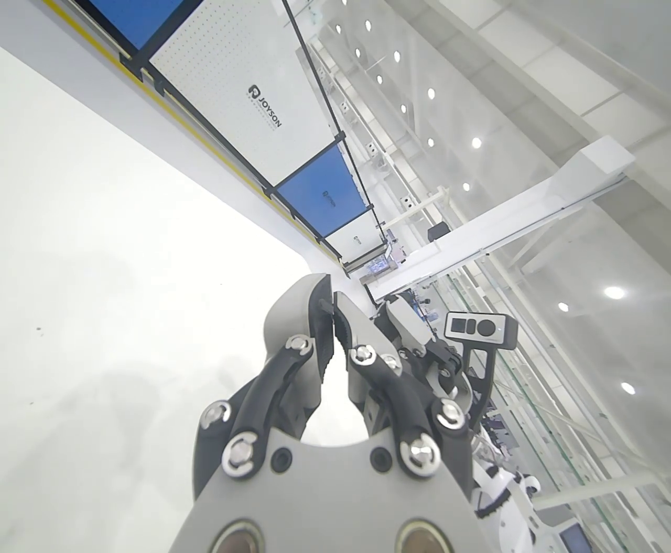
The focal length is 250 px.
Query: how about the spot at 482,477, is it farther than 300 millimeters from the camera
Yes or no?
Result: No.
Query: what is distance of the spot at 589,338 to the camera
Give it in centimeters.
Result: It's roughly 328.9 centimeters from the lens.
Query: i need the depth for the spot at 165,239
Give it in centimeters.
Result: The camera is 30.8 centimeters from the spot at 165,239.
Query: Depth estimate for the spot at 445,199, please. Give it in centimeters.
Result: I'd estimate 449.6 centimeters.
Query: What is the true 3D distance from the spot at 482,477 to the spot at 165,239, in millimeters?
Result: Just about 430 millimeters.
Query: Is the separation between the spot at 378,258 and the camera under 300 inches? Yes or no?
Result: Yes.
